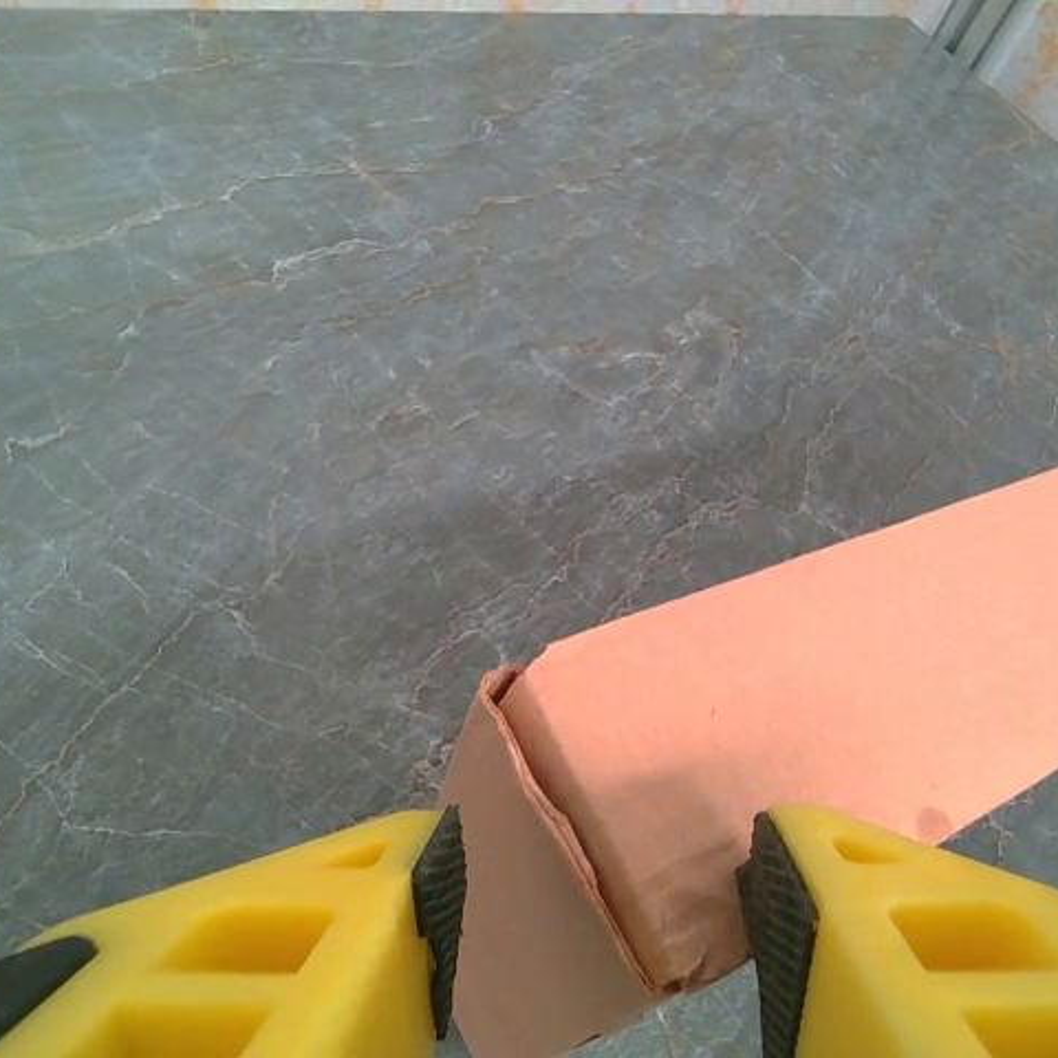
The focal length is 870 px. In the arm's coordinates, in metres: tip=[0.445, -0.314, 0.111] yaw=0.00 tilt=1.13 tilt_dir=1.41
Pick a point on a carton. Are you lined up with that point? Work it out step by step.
Carton: at (893, 662)
Going straight down, the gripper lands at: (590, 865)
Error right in the picture: about 0.041 m
Error up in the picture: about 0.028 m
Picture right, in the arm's axes = (cos(yaw), sin(yaw)) = (cos(0.00), sin(0.00)) = (1.000, 0.000)
Picture up, in the arm's axes = (-sin(yaw), cos(yaw)) = (0.000, 1.000)
Move = error right * picture right + error up * picture up = 0.041 * (1.000, 0.000) + 0.028 * (0.000, 1.000) = (0.041, 0.028) m
Target = tip + move = (0.445, -0.314) + (0.041, 0.028) = (0.486, -0.286) m
Distance to move = sqrt(0.041^2 + 0.028^2) = 0.050 m
Lined up (within 0.02 m)? 0.050 >= 0.02, so no
